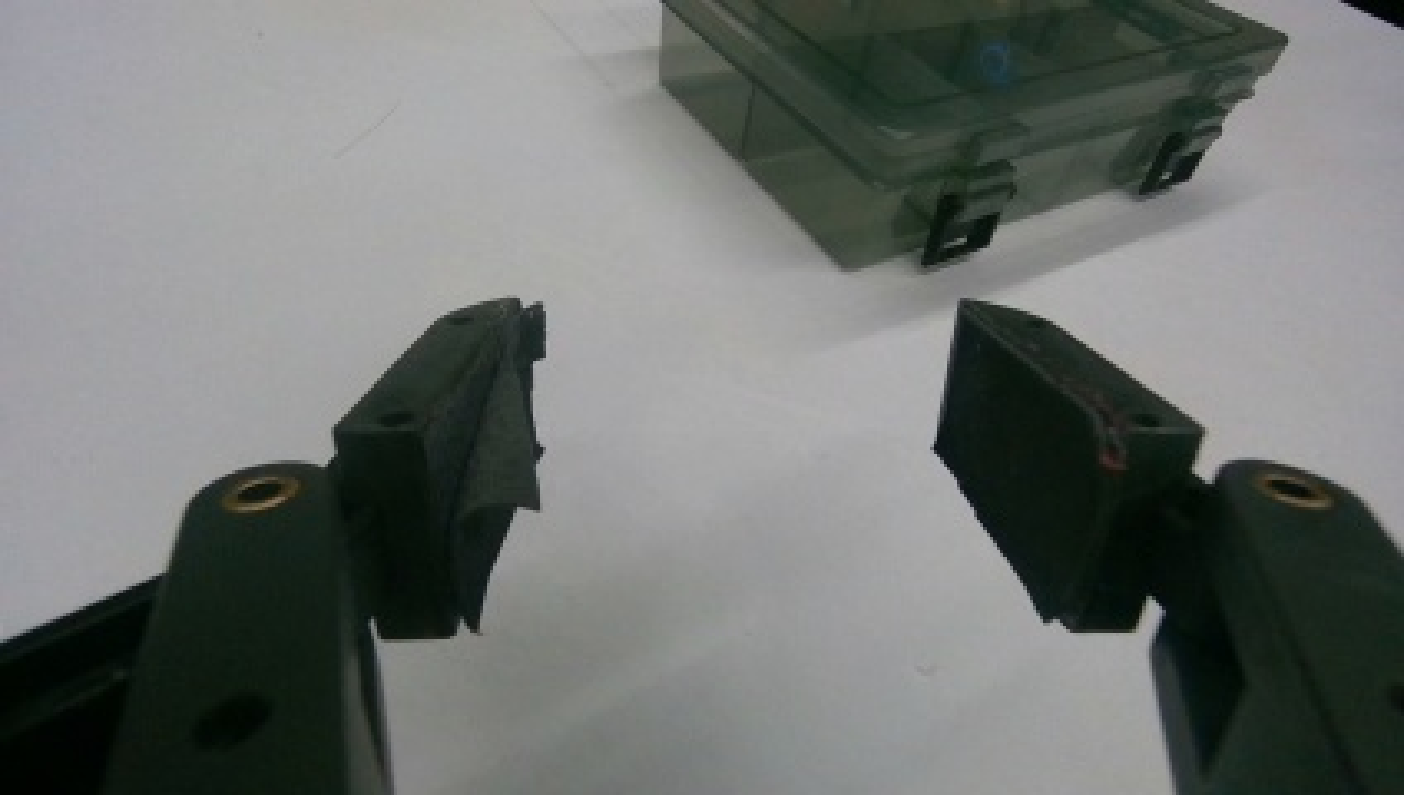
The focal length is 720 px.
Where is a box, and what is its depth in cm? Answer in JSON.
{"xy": [975, 114], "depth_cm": 20.2}
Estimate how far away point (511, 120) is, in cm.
25.3
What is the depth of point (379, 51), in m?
0.270
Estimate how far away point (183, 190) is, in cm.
20.5
